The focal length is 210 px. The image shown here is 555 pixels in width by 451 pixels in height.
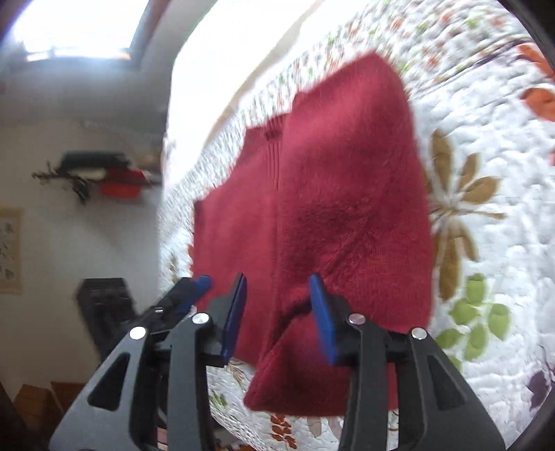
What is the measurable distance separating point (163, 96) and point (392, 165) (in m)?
2.342

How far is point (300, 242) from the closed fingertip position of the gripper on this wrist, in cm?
3.2

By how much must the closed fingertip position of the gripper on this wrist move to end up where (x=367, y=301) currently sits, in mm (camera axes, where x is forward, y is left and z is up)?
(-16, -51, -7)

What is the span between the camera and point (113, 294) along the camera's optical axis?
0.646 feet

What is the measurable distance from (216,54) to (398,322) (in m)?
0.747

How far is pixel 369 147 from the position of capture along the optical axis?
123mm

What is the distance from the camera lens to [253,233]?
0.850 feet

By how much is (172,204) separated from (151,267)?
5.624 ft

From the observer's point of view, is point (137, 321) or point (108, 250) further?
point (108, 250)

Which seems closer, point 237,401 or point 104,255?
point 237,401

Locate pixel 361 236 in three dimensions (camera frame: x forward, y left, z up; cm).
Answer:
(12.4, -5.1, -0.5)

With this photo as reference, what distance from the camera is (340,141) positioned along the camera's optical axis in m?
0.129

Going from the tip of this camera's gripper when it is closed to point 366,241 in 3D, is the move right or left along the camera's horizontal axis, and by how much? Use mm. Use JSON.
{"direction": "right", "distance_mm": 53}

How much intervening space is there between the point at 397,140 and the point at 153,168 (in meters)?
2.444

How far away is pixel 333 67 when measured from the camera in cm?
19.4

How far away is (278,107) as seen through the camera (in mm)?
267

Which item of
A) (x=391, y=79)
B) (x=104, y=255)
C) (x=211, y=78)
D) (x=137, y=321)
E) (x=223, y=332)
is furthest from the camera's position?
(x=104, y=255)

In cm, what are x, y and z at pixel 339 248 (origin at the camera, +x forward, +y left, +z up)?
(12.8, -3.8, -1.3)

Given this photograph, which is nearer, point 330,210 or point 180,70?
point 330,210

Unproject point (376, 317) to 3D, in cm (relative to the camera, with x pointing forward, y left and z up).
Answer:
(10.9, -5.8, -5.3)

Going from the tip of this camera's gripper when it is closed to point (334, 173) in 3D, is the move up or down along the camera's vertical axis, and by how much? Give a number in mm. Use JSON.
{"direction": "up", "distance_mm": 72}

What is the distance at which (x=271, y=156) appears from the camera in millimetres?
258

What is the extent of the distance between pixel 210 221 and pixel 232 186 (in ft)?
0.274

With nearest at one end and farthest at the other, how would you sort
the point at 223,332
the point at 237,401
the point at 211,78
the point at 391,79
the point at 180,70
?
the point at 223,332 < the point at 391,79 < the point at 237,401 < the point at 211,78 < the point at 180,70

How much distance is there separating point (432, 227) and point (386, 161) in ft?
0.206

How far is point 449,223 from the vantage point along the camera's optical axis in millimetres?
119

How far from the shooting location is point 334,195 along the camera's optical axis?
0.129 metres
